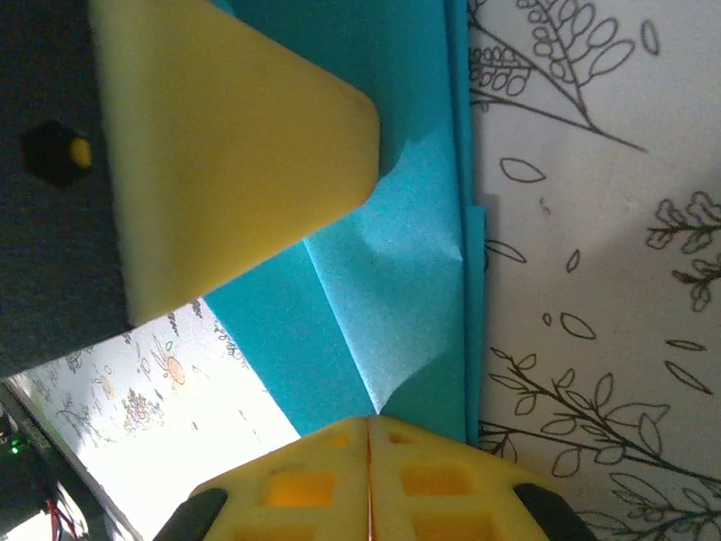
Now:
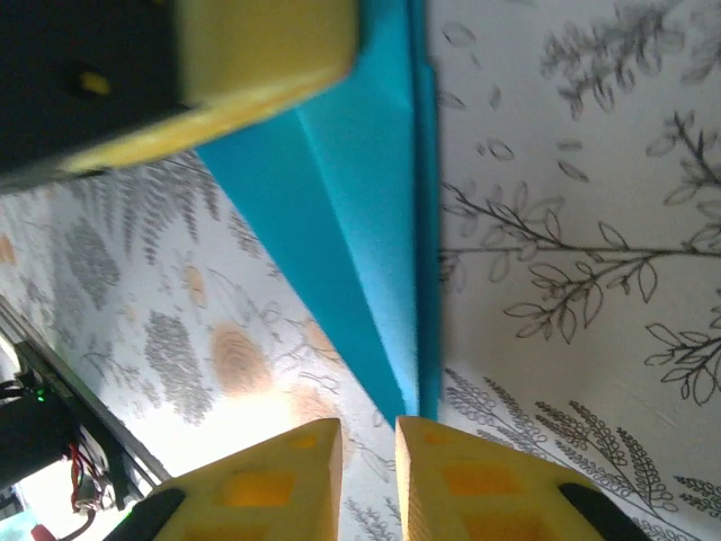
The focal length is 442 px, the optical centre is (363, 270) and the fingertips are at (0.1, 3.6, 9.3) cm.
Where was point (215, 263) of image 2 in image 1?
[199, 361]
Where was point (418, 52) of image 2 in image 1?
[466, 191]
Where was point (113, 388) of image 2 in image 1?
[91, 451]
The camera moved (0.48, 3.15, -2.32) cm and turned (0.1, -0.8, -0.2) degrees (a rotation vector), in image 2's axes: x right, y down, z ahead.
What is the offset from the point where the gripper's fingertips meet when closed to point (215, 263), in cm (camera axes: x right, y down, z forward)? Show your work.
Match in image 1: (199, 361)
Lens distortion: small
Without the rotation = (199, 361) rotated by (-0.1, 0.8, 0.2) degrees = (206, 361)
Shift in y = 361 - 263 = 98 px
Pixels from centre = 361 - 270 = 91 px
Depth = (focal length * move down - pixels from centre * move ahead) / shift = (442 * 3.15 - 91 * (-2.32)) / 98 = (1392.3 - (-211.12)) / 98 = 1603.42 / 98 = 16.4 cm
Right of the camera = (x - centre x) * depth / focal length = (215 - 363) * 16.4 / 442 = -5.5 cm
Down from the camera = (y - centre y) * depth / focal length = (263 - 270) * 16.4 / 442 = -0.3 cm
From the fingertips = (right, down, depth) - fingertips = (-5.5, -0.3, 16.4) - (0.1, 3.6, 9.3) = (-5.6, -3.9, 7.1) cm
Is that point where the fingertips would close? no
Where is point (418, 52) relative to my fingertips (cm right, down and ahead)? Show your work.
Match in image 1: (466, 191)
Lens distortion: small
Without the rotation = (466, 191) rotated by (-0.1, 0.8, 0.2) degrees = (473, 192)
Shift in y = 192 - 52 = 140 px
Pixels from centre = 192 - 270 = -78 px
Depth = (focal length * move down - pixels from centre * move ahead) / shift = (442 * 3.15 - (-78) * (-2.32)) / 140 = (1392.3 - 180.96) / 140 = 1211.34 / 140 = 8.7 cm
Right of the camera = (x - centre x) * depth / focal length = (418 - 363) * 8.7 / 442 = 1.1 cm
Down from the camera = (y - centre y) * depth / focal length = (52 - 270) * 8.7 / 442 = -4.3 cm
From the fingertips = (right, down, depth) - fingertips = (1.1, -4.3, 8.7) - (0.1, 3.6, 9.3) = (1.0, -7.9, -0.6) cm
Is that point where the fingertips would close? no
